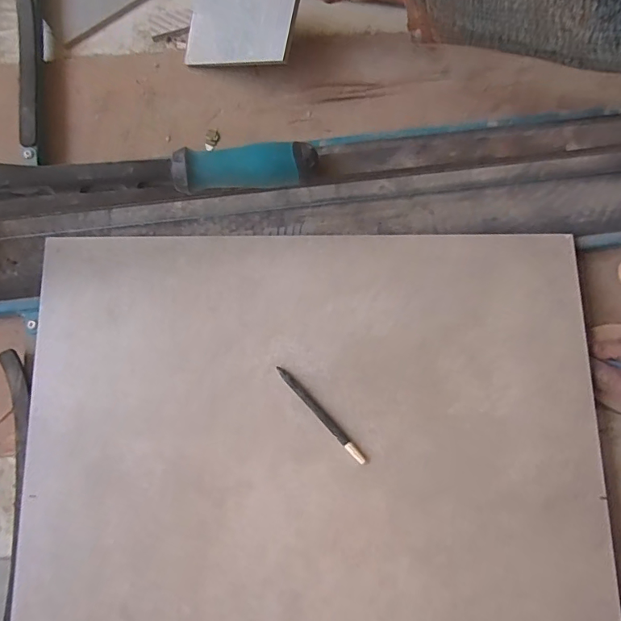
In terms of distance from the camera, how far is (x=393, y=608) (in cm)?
46.3

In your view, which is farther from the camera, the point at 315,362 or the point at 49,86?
the point at 49,86

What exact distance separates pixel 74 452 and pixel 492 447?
0.435 meters

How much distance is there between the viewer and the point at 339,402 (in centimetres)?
49.3

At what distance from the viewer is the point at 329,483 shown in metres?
0.482

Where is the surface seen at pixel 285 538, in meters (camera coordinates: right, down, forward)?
(-0.027, 0.229, 0.469)

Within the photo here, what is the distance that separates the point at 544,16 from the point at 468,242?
225mm

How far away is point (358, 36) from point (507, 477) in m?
0.571

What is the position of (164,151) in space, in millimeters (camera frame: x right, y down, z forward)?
(-189, -206, 568)

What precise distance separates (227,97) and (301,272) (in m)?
0.264

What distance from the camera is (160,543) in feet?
1.501

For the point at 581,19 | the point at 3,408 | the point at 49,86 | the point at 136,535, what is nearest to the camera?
the point at 581,19

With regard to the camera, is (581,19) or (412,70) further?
(412,70)

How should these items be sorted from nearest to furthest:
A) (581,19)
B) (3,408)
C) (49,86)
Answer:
(581,19), (3,408), (49,86)

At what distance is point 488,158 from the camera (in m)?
0.454

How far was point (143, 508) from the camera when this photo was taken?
46.0 cm

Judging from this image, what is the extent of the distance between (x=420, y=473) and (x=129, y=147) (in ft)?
1.704

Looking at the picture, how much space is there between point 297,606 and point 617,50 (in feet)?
1.801

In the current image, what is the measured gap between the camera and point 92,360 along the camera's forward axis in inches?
18.85

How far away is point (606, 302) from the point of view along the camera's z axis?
1.875 feet

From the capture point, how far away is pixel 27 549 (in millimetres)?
447

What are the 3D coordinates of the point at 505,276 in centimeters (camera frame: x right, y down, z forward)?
(21.6, -3.9, 53.1)

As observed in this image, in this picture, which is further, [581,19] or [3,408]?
[3,408]
